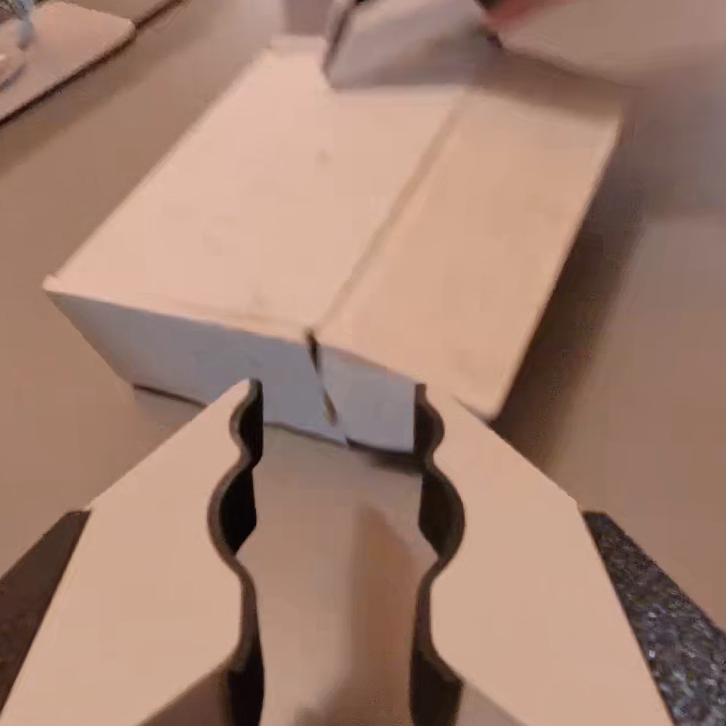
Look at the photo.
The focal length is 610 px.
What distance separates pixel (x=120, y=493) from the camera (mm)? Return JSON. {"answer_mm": 95}
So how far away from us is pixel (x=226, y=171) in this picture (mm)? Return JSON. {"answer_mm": 227}
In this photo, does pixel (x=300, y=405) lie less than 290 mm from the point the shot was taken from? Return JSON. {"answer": true}
